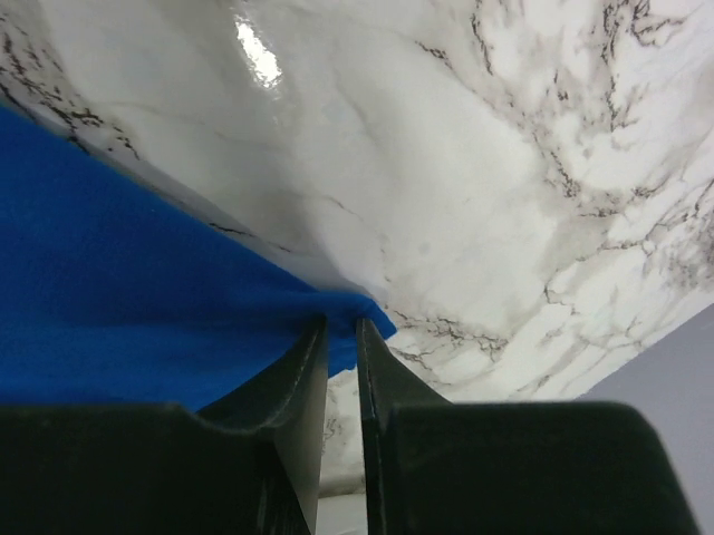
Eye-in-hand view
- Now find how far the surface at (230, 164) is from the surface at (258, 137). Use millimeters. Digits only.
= 9
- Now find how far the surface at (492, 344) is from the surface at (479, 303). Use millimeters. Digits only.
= 44
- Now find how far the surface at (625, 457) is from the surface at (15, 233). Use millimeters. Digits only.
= 114
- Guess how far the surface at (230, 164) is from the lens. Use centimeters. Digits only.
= 10.4
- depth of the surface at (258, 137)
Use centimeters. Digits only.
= 10.2
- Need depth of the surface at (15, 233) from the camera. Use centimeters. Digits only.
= 9.3
